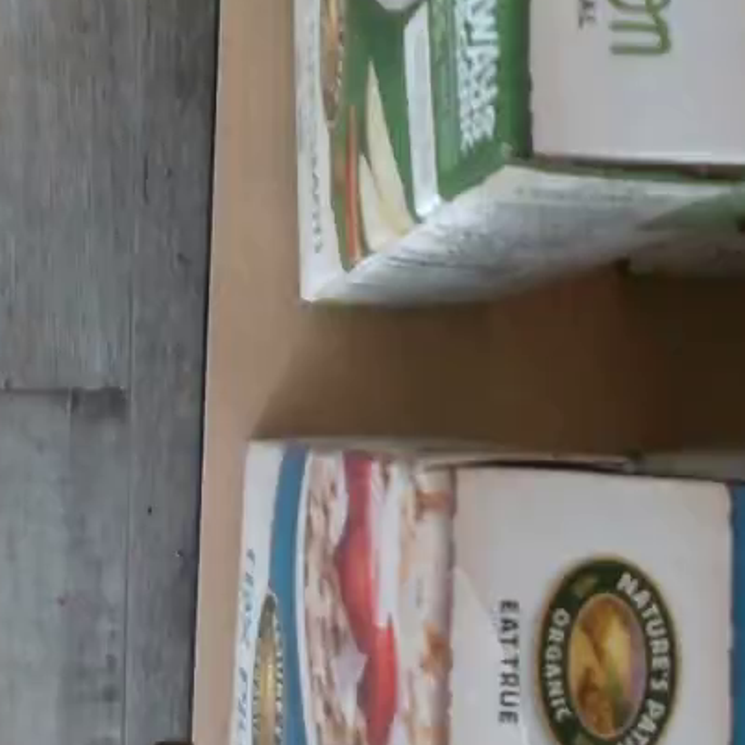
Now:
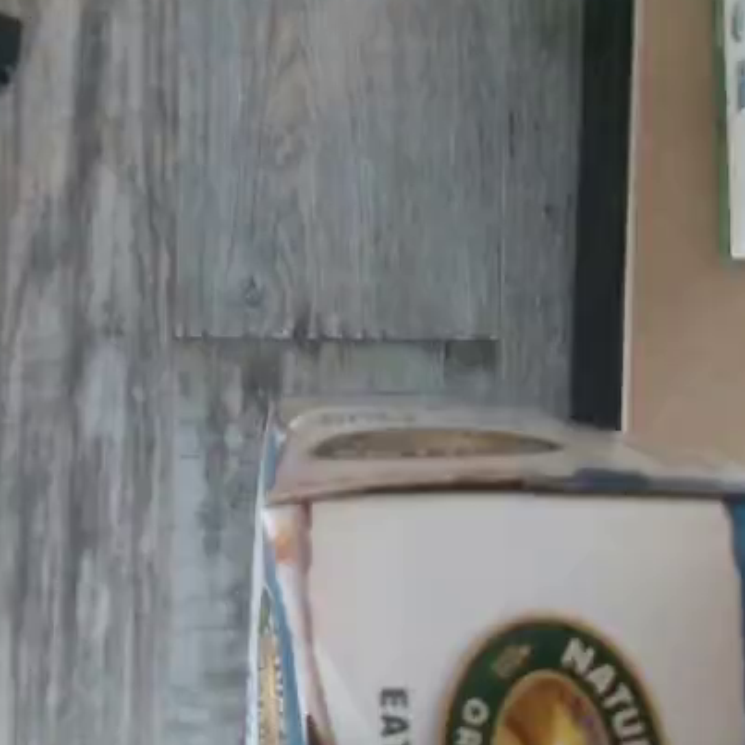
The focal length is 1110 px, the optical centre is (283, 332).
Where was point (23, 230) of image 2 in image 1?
out of view
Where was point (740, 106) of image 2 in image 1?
[300, 149]
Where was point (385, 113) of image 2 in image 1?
[14, 156]
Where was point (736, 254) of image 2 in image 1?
[303, 296]
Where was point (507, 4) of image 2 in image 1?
[142, 52]
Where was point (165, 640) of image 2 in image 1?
out of view
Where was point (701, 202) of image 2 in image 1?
[280, 246]
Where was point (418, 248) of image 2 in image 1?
[46, 295]
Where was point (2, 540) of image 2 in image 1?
out of view
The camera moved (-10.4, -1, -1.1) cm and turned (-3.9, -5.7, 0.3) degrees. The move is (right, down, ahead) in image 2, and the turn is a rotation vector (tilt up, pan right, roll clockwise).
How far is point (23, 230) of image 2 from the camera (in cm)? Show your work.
Match in image 1: out of view, so can't triangulate
Estimated depth ≈ 45.3 cm
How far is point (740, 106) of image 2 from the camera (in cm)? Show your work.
Match in image 1: (300, 149)
Lens distortion: small
Corrected for the turn = (300, 149) rotated by (3.9, 5.7, -0.3) degrees = (411, 68)
Parallax in x = 411 − 740 = -329 px
Pixels from centre = 411 − 283 = 128 px
Depth = (focal length × move right − pixels from centre × move ahead) / parallax = (1110 × (-10.4) − 128 × (-1.1)) / (-329) = (-11544 − (-140.8)) / (-329) = -11403.2 / (-329) = 34.7 cm
